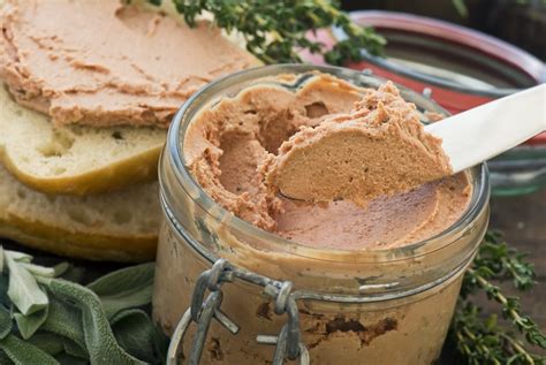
Estimate the camera's range to the sage leaf located at (92,324). Answer in mm. No need to be exact.
Answer:
413
Quick check: width of the glass jar located at (296,272), in mm? No need to be exact.
Answer:
82
What distance separates the glass jar located at (296,272) from the camera, in mm? No need to be exact.
Answer:
373
From the camera, how far is the metal clasp located at (213,311), in mm? No need to be exact.
Answer:
367
